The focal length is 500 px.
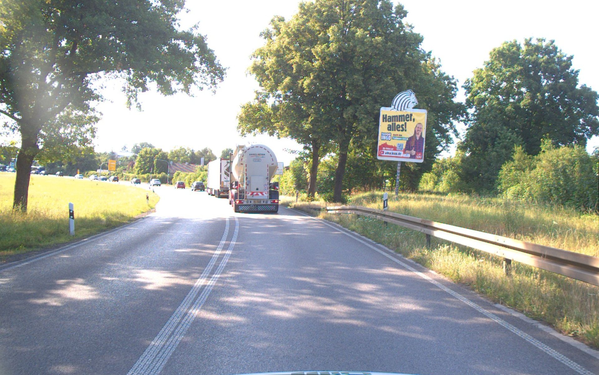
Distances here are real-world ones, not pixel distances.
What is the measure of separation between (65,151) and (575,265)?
20987 millimetres

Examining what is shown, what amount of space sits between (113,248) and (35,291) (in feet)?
16.1

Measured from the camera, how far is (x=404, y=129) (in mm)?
27505

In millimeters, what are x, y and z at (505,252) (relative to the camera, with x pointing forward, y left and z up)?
(8052, -3213, -1037)

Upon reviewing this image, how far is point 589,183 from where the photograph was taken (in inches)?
959

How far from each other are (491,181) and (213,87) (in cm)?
2975

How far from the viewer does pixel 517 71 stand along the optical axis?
164 feet

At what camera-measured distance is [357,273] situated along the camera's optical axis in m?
9.10

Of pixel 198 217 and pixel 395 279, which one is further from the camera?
pixel 198 217

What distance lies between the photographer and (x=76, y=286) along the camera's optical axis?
7720 millimetres

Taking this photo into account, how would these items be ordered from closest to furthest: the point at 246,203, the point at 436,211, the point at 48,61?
the point at 436,211 < the point at 48,61 < the point at 246,203

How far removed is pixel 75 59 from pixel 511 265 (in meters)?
16.3

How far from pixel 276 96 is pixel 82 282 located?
80.4ft

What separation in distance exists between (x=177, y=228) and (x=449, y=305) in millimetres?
13135

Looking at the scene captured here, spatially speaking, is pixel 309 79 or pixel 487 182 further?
pixel 487 182

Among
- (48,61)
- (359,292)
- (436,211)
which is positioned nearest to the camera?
(359,292)

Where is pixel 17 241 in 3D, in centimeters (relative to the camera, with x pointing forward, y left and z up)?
(1313, 746, -141)

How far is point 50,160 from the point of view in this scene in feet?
71.3

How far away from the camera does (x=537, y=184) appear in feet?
114

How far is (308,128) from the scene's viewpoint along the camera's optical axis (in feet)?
96.7

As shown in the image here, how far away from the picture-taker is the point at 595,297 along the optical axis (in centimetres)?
586

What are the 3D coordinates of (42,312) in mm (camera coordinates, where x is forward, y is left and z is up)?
(6085, 3166, -1470)

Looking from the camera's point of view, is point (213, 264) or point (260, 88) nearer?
point (213, 264)
